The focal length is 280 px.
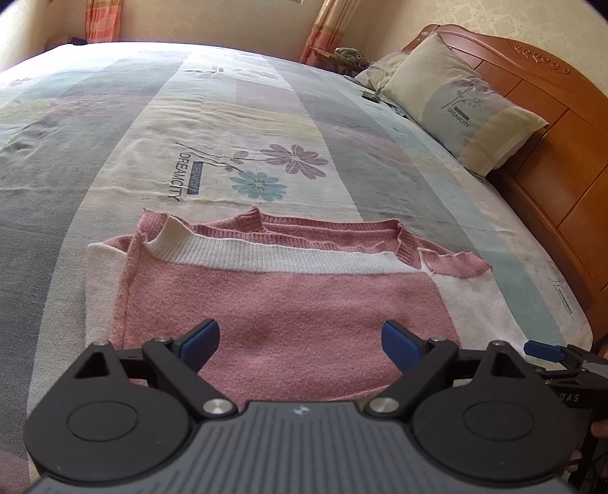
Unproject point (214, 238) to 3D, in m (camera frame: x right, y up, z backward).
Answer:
(-0.078, 0.017, -0.249)

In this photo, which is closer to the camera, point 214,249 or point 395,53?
point 214,249

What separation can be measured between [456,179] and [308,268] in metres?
0.64

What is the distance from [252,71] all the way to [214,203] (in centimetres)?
76.1

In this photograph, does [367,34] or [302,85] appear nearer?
[302,85]

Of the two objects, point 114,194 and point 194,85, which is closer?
point 114,194

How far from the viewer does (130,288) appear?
0.18 meters

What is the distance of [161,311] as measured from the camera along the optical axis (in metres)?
0.19

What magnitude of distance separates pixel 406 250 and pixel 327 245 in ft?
0.37

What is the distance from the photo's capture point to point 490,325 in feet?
0.97

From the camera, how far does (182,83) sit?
0.54 meters

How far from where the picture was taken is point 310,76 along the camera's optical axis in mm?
1052

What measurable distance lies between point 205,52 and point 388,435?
1330mm

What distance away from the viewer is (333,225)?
0.34 metres

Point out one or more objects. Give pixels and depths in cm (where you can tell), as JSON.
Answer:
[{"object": "pillow", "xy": [460, 102], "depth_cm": 77.7}, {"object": "wooden headboard", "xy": [550, 125]}, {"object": "knit sweater", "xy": [274, 300], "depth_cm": 21.8}, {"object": "patchwork bedsheet", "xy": [236, 125], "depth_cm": 46.3}]

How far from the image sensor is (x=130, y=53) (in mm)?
726

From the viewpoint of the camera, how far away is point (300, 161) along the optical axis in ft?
1.43

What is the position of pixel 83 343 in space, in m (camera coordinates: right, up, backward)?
(-0.161, -0.064, -0.157)
